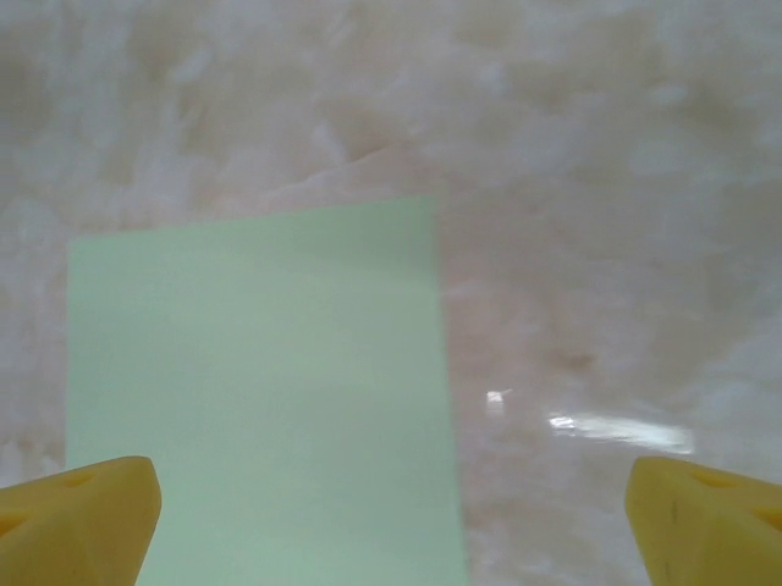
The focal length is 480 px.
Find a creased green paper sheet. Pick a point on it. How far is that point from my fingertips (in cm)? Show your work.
Where the fingertips would meet: pixel (394, 479), depth ≈ 9.3 cm
Creased green paper sheet: pixel (262, 354), depth ≈ 22.4 cm
Ahead = object depth − fingertip depth = 22.4 − 9.3 = 13.1 cm
Right of the fingertips ≈ -6.1 cm
Down from the fingertips ≈ -0.9 cm
Distance = √(ahead² + right² + down²) = √(13.1² + (-6.1)² + (-0.9)²) = 14.5 cm
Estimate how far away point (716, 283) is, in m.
0.207
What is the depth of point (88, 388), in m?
0.230
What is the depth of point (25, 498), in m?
0.073
